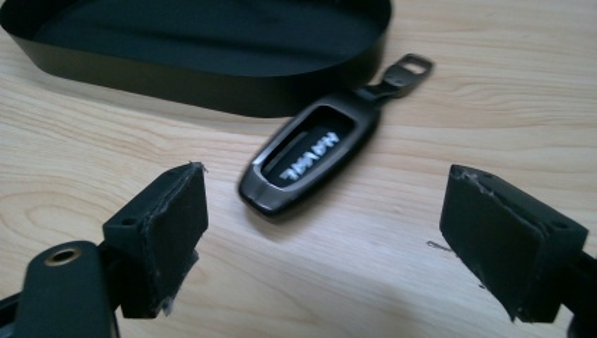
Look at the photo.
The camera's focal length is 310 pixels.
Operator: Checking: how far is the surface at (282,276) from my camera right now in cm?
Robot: About 12.8 cm
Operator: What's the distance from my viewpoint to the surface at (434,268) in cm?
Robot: About 12.7 cm
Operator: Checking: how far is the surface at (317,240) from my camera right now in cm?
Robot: About 13.7 cm
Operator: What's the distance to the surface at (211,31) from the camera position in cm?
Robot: About 24.6 cm
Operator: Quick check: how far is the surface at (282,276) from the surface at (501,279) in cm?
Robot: About 8.1 cm
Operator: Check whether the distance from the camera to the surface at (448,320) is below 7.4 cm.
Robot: No
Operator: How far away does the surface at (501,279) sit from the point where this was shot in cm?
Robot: About 7.1 cm
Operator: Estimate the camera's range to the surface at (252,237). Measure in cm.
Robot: About 13.9 cm
